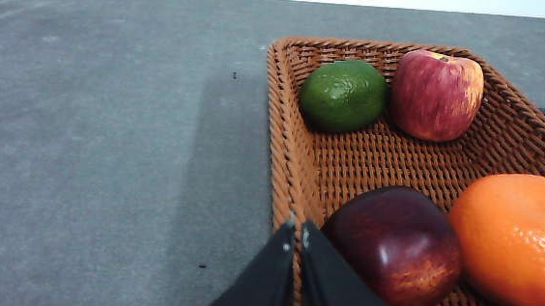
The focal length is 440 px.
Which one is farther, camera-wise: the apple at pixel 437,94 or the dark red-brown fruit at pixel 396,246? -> apple
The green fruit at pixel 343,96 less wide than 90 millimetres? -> Yes.
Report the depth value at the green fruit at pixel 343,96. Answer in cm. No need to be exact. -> 34
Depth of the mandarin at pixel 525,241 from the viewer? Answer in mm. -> 206
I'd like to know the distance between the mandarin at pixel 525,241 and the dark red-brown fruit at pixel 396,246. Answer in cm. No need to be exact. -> 6
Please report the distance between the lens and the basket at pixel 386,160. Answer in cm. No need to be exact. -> 34
